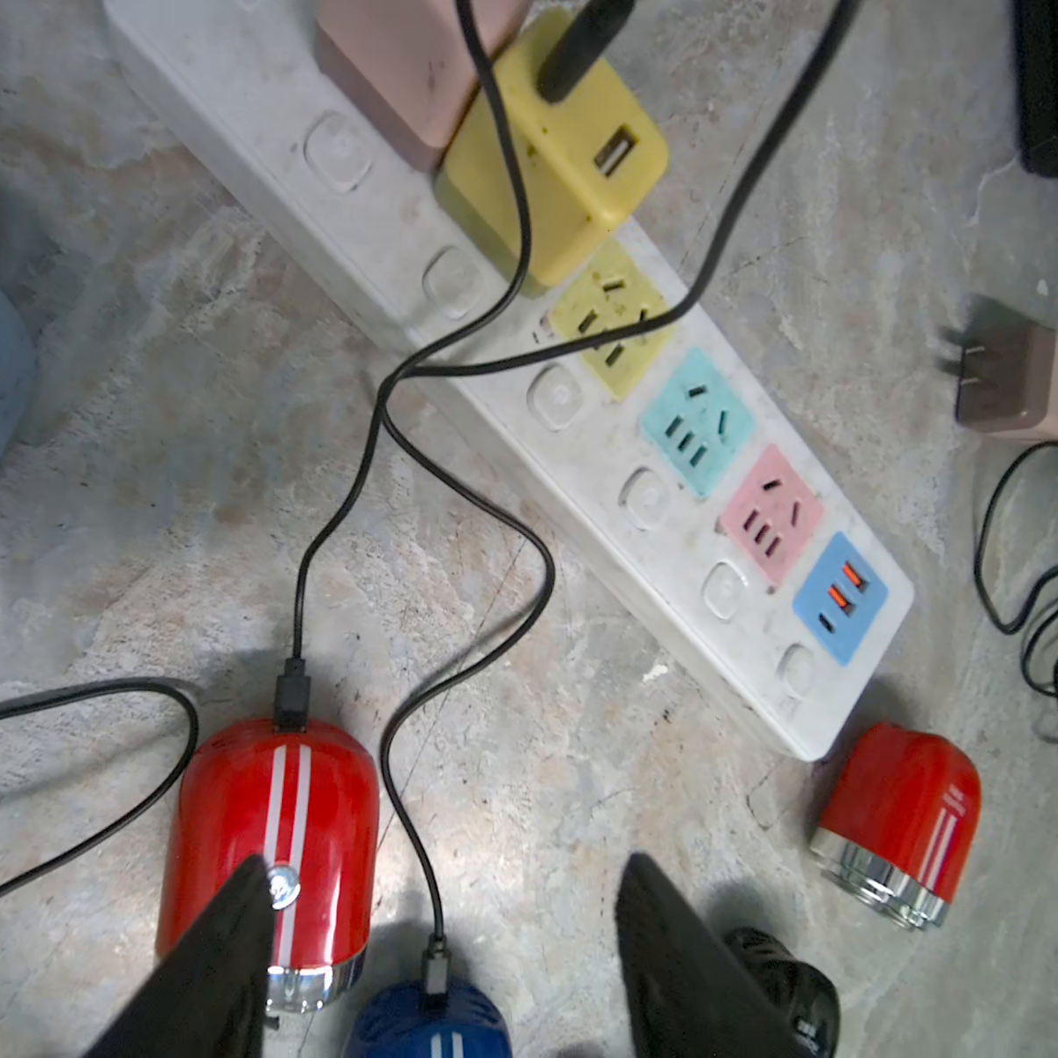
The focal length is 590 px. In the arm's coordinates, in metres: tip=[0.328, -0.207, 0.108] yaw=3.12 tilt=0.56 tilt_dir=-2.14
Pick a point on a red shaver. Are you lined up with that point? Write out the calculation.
Red shaver: at (276, 805)
Going straight down, the gripper lands at: (352, 708)
Error right in the image ≈ -0.025 m
Error up in the image ≈ -0.013 m
Image right, in the arm's axes = (cos(yaw), sin(yaw)) = (cos(3.12), sin(3.12)) = (-1.000, 0.022)
Image up, in the arm's axes = (-sin(yaw), cos(yaw)) = (-0.022, -1.000)
Move = error right · image right + error up · image up = -0.025 · (-1.000, 0.022) + (-0.013) · (-0.022, -1.000) = (0.025, 0.012) m
New position = tip + move = (0.328, -0.207) + (0.025, 0.012) = (0.353, -0.195) m
Distance to move = √(0.025² + 0.012²) = 0.028 m
Lined up (within 0.02 m)? 0.028 ≥ 0.02, so no
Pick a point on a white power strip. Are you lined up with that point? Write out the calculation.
White power strip: at (342, 210)
Going straight down, the gripper lands at: (352, 708)
Error right in the image ≈ -0.007 m
Error up in the image ≈ 0.131 m
Image right, in the arm's axes = (cos(yaw), sin(yaw)) = (cos(3.12), sin(3.12)) = (-1.000, 0.022)
Image up, in the arm's axes = (-sin(yaw), cos(yaw)) = (-0.022, -1.000)
Move = error right · image right + error up · image up = -0.007 · (-1.000, 0.022) + 0.131 · (-0.022, -1.000) = (0.004, -0.131) m
New position = tip + move = (0.328, -0.207) + (0.004, -0.131) = (0.332, -0.338) m
Distance to move = √(0.004² + (-0.131)²) = 0.131 m
Lined up (within 0.02 m)? 0.131 ≥ 0.02, so no
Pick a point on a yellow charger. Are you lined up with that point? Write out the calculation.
Yellow charger: at (554, 157)
Going straight down, the gripper lands at: (352, 708)
Error right in the image ≈ 0.031 m
Error up in the image ≈ 0.126 m
Image right, in the arm's axes = (cos(yaw), sin(yaw)) = (cos(3.12), sin(3.12)) = (-1.000, 0.022)
Image up, in the arm's axes = (-sin(yaw), cos(yaw)) = (-0.022, -1.000)
Move = error right · image right + error up · image up = 0.031 · (-1.000, 0.022) + 0.126 · (-0.022, -1.000) = (-0.034, -0.125) m
New position = tip + move = (0.328, -0.207) + (-0.034, -0.125) = (0.294, -0.332) m
Distance to move = √((-0.034)² + (-0.125)²) = 0.130 m
Lined up (within 0.02 m)? 0.130 ≥ 0.02, so no
